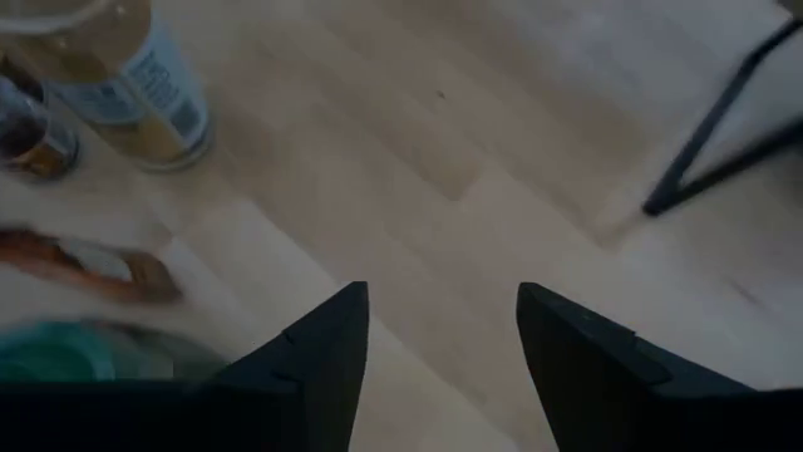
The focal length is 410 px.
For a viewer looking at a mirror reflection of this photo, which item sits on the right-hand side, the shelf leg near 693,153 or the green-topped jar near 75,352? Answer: the green-topped jar
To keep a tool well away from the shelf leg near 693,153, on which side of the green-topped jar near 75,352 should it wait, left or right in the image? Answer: left
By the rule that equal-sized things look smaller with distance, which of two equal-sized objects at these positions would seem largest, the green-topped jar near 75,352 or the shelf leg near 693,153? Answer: the green-topped jar
